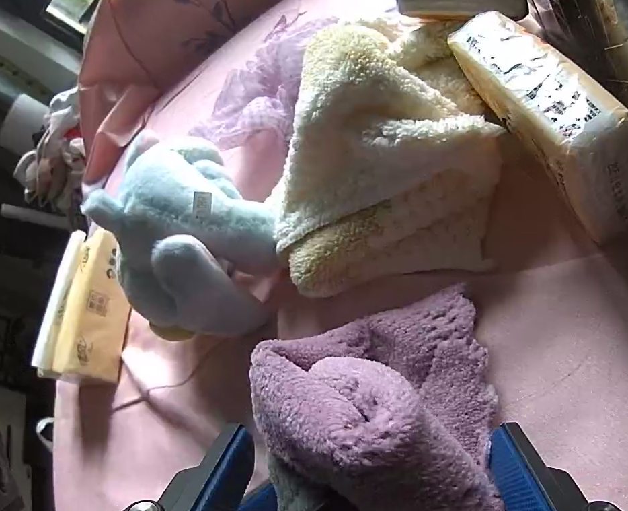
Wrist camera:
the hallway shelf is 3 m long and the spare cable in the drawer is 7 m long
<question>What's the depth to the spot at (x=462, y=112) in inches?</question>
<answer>5.1 inches</answer>
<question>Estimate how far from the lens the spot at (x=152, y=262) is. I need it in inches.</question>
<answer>6.3 inches</answer>
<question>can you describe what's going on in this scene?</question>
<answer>a gripper with blue jaws is holding a fuzzy purple cloth over a pink fabric surface. a light blue plush toy, a cream towel, some lilac mesh and a few tissue packs are lying around it. bright light falls across part of the scene, while the cluttered area on the left is darker.</answer>
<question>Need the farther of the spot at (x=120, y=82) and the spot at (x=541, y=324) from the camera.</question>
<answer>The spot at (x=120, y=82)</answer>
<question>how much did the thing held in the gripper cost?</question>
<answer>can't tell from the photo</answer>
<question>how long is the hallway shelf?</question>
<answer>3 m</answer>
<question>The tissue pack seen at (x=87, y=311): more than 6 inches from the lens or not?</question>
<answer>Yes</answer>
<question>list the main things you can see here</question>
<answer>purple cloth, cream towel, light blue plush toy, lilac mesh, tissue packs</answer>
